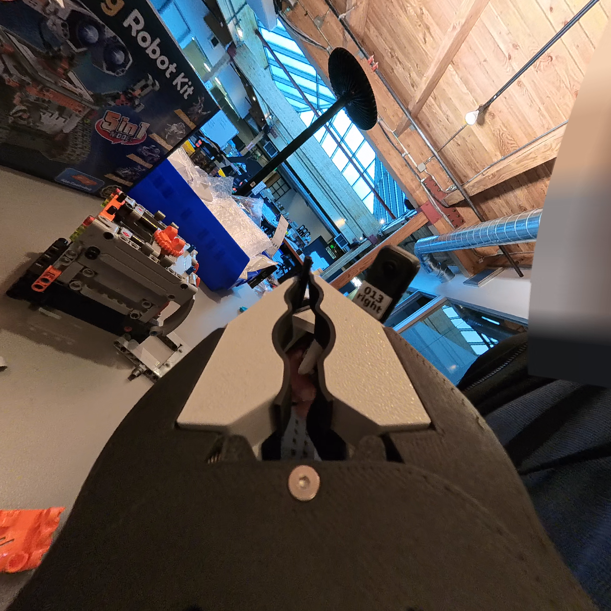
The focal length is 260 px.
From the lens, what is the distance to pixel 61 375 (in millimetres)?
191

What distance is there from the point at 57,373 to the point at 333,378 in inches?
8.85

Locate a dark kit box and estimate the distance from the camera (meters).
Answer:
(82,82), 0.250 meters

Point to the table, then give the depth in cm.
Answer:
(49, 413), 17.1 cm

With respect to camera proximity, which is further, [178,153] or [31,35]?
[178,153]

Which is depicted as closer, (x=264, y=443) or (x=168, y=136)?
(x=264, y=443)

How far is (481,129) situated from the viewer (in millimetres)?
2819

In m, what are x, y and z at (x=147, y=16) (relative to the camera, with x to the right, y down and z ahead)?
(-0.148, -0.270, 0.240)

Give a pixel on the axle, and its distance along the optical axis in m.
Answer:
(306, 267), 0.130 m

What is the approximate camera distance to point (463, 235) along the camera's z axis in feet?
9.493

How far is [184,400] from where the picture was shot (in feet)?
0.227

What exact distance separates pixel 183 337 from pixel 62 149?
0.253 metres

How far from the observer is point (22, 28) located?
19.8 cm

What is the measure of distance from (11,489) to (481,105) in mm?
3814

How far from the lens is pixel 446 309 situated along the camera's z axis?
14.557ft

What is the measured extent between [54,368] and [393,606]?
0.252 m

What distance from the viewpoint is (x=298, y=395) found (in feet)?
0.798

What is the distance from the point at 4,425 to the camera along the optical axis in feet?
0.491

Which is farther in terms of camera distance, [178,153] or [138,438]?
[178,153]

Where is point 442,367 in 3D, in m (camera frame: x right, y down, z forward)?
(2.075, 0.931, 3.874)
